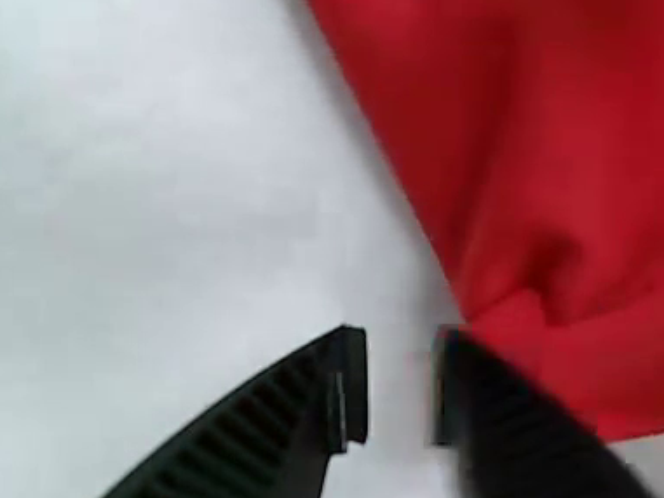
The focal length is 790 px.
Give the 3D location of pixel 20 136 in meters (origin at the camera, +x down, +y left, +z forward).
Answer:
(-0.022, 0.061, 0.162)

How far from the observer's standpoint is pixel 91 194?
6.51 inches

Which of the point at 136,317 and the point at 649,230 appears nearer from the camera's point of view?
the point at 649,230

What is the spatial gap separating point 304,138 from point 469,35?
38mm

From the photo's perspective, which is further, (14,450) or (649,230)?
(14,450)

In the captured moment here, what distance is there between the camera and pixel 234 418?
0.107 meters

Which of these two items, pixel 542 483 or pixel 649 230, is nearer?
pixel 542 483

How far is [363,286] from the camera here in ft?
0.550

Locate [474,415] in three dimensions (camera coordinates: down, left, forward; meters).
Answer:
(0.023, -0.020, 0.110)

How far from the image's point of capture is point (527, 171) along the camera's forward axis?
14.1 cm

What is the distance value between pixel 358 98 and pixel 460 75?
2.0cm

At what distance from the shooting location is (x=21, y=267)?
172mm

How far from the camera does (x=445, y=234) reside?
154mm

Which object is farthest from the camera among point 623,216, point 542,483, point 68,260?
point 68,260

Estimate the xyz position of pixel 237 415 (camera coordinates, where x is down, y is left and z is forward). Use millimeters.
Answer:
(23, 13, 109)

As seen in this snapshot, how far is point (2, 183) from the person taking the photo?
16.6cm

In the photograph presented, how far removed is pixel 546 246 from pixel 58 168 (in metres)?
0.098

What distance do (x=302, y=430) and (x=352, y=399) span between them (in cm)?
2.0

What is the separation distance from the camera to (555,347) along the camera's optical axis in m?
0.152

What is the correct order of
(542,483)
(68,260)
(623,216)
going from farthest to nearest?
(68,260), (623,216), (542,483)

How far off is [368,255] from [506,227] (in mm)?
33

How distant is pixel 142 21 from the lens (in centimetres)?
15.3

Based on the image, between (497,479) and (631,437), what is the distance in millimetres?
75
